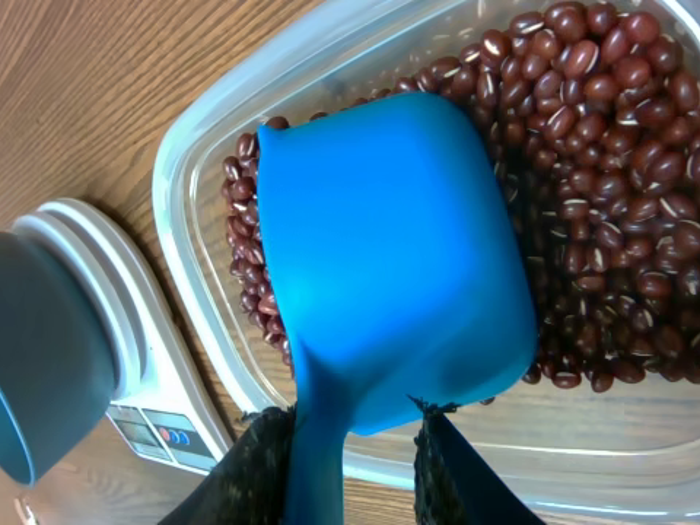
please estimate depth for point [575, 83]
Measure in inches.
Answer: 3.9
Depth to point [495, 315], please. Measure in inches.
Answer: 3.7
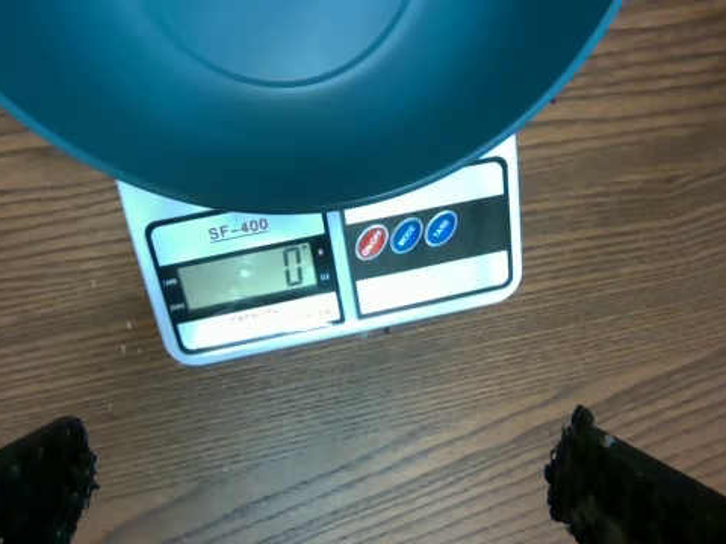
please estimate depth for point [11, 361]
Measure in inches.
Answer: 7.8
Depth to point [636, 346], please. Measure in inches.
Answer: 9.7
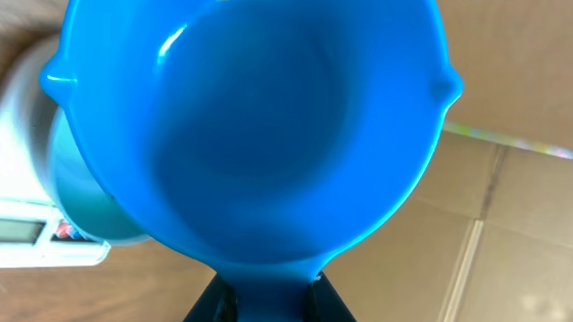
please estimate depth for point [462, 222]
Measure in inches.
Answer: 35.9
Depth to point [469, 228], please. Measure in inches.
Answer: 35.5
